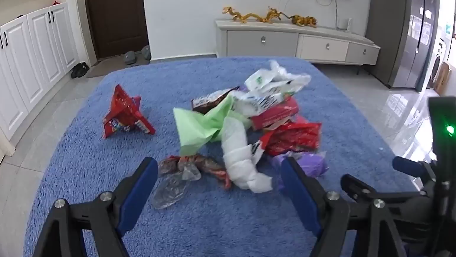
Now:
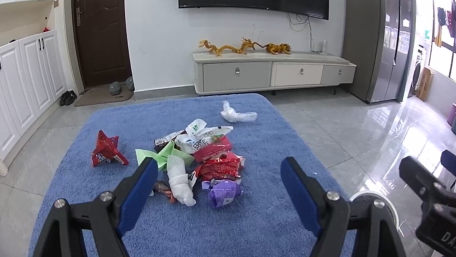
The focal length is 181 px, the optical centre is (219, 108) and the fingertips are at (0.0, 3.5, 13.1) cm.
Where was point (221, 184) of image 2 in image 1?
[305, 158]
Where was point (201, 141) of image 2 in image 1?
[270, 98]
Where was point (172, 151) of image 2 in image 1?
[229, 112]
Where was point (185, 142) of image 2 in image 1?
[246, 99]
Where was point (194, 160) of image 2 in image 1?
[250, 127]
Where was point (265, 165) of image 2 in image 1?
[331, 136]
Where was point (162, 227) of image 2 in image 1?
[214, 227]
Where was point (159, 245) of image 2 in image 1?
[211, 255]
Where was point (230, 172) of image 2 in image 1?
[309, 142]
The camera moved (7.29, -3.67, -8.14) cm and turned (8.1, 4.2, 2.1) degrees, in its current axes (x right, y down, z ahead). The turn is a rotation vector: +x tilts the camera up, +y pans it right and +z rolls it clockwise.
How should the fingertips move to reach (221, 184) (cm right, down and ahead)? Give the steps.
In image 1: (305, 158)
Lens distortion: too large to triangulate
Depth ≈ 23.4 cm
Right of the camera ≈ 0.2 cm
Down from the camera ≈ 10.3 cm
Offset = (right, down, depth) - fingertips = (0.2, 10.3, 23.4) - (0.0, 3.5, 13.1) = (0.2, 6.8, 10.3) cm
If I closed now, would that point be between the fingertips? no
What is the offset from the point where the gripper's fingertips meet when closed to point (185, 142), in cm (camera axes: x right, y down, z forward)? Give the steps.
In image 1: (246, 99)
Lens distortion: small
With the camera's turn undone = (246, 99) rotated by (-8.1, -4.2, -2.1) degrees = (233, 124)
Shift in x = 233 - 185 = 48 px
Pixels from centre = 233 - 219 = 14 px
Depth = (focal length * move right - pixels from centre * move ahead) / shift = (181 * 7.29 - 14 * (-8.14)) / 48 = (1319.49 - (-113.96)) / 48 = 1433.45 / 48 = 29.9 cm
Right of the camera ≈ -5.8 cm
Down from the camera ≈ 5.6 cm
Offset = (right, down, depth) - fingertips = (-5.8, 5.6, 29.9) - (0.0, 3.5, 13.1) = (-5.8, 2.1, 16.8) cm
If I closed now, would that point be between the fingertips? no
